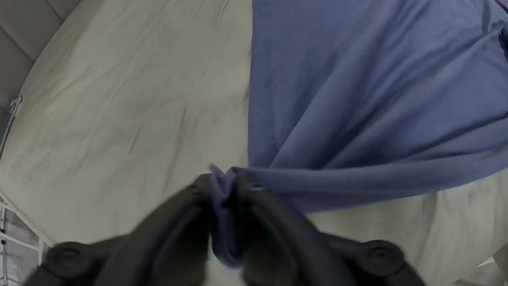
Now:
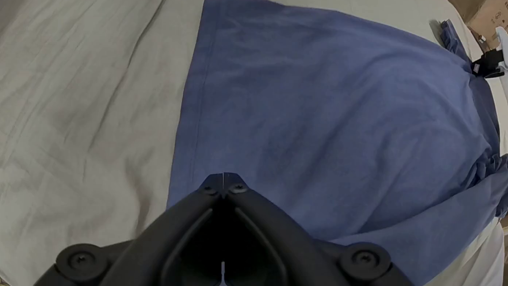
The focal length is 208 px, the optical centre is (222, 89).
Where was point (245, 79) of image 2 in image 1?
[318, 25]
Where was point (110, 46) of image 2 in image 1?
[196, 23]
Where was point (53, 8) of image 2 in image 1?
[129, 12]
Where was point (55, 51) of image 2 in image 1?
[141, 37]
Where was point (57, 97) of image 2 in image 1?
[152, 66]
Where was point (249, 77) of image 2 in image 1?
[320, 24]
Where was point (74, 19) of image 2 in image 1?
[154, 13]
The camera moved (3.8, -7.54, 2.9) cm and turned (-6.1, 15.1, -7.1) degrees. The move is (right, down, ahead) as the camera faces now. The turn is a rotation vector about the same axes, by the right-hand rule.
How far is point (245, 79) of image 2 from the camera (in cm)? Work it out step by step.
In image 1: (318, 25)
Lens distortion: too large to triangulate
Depth ≈ 19.7 cm
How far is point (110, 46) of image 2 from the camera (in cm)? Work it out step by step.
In image 1: (196, 23)
Lens distortion: too large to triangulate
Depth ≈ 21.2 cm
